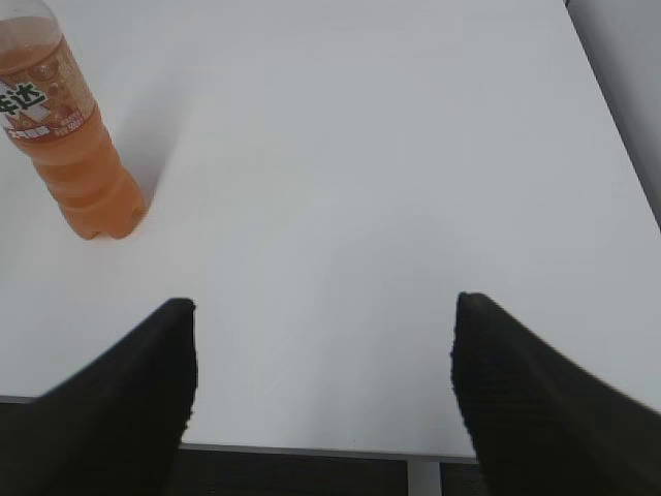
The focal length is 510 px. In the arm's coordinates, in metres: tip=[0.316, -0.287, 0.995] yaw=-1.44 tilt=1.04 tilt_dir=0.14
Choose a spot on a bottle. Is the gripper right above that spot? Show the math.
Bottle: at (49, 111)
Where the gripper would land: (329, 492)
Gap right in the image ≈ -0.178 m
Gap up in the image ≈ 0.207 m
Image right, in the arm's axes = (cos(yaw), sin(yaw)) = (cos(-1.44), sin(-1.44)) = (0.130, -0.991)
Image up, in the arm's axes = (-sin(yaw), cos(yaw)) = (0.991, 0.130)
Move = gap right × image right + gap up × image up = -0.178 × (0.130, -0.991) + 0.207 × (0.991, 0.130) = (0.182, 0.203) m
Goal = tip + move = (0.316, -0.287) + (0.182, 0.203) = (0.498, -0.084) m
Distance to move = √(0.182² + 0.203²) = 0.273 m
Lined up (within 0.02 m)? 0.273 ≥ 0.02, so no
